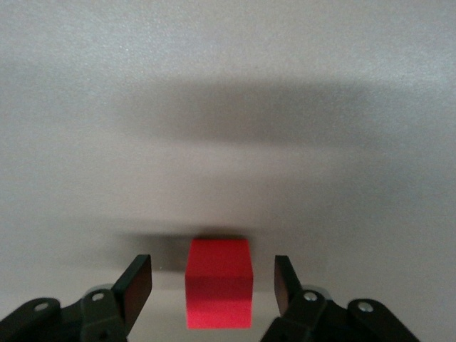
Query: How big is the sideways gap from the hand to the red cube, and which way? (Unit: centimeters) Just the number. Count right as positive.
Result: +0.5
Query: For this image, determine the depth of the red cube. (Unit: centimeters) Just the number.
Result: 13.4
